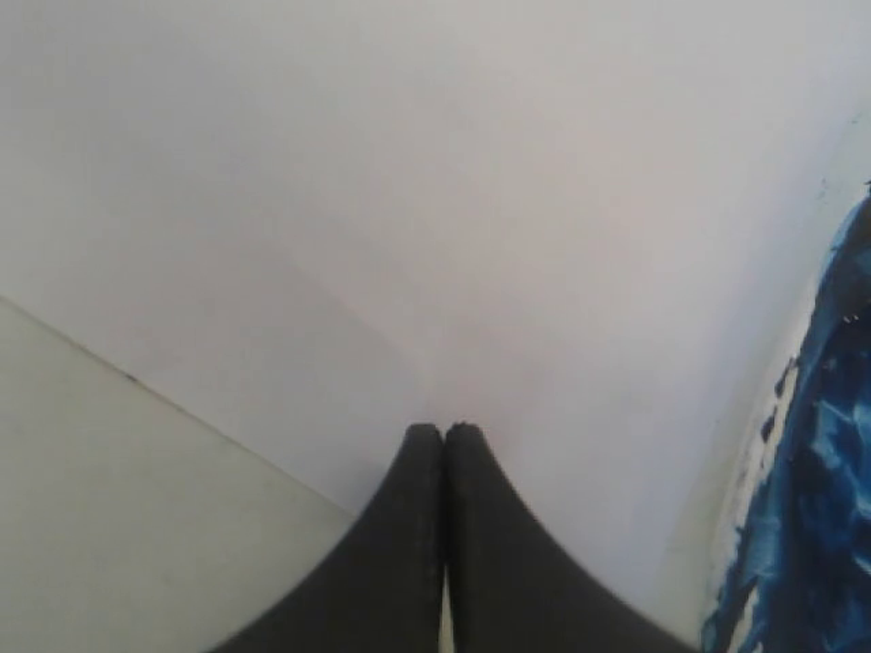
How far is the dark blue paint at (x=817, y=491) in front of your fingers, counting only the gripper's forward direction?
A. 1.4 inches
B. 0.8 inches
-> A
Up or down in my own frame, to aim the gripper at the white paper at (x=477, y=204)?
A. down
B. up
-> B
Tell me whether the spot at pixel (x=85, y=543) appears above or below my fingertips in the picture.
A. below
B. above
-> A
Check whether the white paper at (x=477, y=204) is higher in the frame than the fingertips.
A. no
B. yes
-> B
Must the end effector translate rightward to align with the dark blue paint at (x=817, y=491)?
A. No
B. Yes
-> B
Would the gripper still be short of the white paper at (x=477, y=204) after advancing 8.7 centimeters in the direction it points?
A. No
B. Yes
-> A
